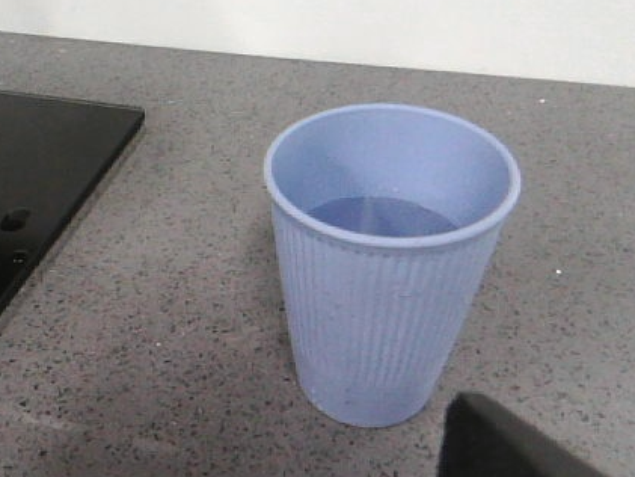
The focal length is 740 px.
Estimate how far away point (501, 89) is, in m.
0.488
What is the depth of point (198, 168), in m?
0.443
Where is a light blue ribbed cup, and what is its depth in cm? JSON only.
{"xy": [382, 272], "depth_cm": 22.3}
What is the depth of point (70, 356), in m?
0.331
